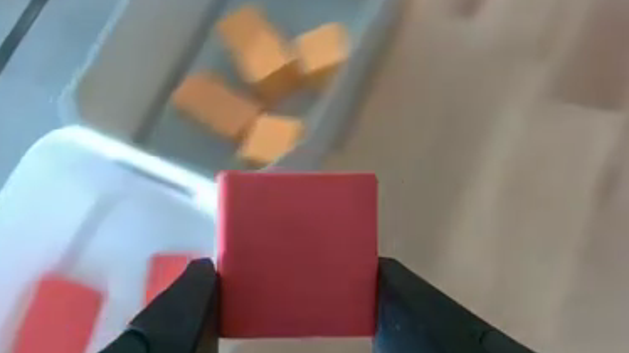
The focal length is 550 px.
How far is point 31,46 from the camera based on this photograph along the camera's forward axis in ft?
5.057

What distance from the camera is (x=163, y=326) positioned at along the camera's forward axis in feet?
0.238

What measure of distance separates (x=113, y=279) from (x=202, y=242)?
0.205 ft

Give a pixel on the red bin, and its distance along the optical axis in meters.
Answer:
[81, 251], 0.336 meters

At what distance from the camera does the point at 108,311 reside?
1.048ft

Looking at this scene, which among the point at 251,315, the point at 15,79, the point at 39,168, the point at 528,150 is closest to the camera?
the point at 251,315

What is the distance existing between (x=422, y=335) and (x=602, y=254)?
0.802ft

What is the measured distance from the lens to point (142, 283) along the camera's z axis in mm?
323

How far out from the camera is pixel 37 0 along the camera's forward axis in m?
1.605

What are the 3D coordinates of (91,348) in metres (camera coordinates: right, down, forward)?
(-0.134, 0.104, 0.310)

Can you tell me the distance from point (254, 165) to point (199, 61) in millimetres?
112

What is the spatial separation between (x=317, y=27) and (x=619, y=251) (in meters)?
0.222

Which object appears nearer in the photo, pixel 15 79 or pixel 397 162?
pixel 397 162

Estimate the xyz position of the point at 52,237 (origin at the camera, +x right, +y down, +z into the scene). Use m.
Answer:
(-0.161, 0.038, 0.317)

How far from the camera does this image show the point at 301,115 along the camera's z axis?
0.348 m

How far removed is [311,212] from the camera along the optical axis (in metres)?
0.103

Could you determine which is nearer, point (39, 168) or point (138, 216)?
point (39, 168)

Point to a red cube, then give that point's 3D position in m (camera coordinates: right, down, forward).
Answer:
[295, 252], at (-0.004, 0.014, 0.100)

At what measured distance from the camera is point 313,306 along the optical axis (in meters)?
0.098
